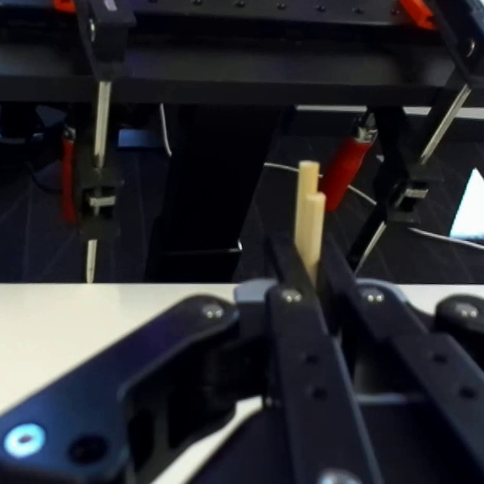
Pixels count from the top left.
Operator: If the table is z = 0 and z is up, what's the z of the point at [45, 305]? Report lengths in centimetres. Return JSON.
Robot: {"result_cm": 0.0}
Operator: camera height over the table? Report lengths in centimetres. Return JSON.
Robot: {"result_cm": 29.8}
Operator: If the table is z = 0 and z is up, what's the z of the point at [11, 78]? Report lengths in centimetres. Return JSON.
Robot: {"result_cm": 13.7}
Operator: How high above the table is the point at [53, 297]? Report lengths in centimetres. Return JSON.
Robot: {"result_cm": 0.0}
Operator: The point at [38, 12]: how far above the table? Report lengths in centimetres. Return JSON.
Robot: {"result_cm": 15.1}
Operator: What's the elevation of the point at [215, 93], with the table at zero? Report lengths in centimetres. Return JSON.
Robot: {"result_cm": 13.2}
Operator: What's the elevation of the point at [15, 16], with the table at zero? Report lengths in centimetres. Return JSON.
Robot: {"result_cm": 14.8}
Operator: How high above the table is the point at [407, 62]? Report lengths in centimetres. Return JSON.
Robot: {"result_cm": 14.2}
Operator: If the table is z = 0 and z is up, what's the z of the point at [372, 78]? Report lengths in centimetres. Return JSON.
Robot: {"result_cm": 14.1}
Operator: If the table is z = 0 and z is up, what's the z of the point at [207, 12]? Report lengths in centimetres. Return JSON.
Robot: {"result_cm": 15.5}
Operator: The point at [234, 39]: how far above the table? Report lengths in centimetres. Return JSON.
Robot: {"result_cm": 14.2}
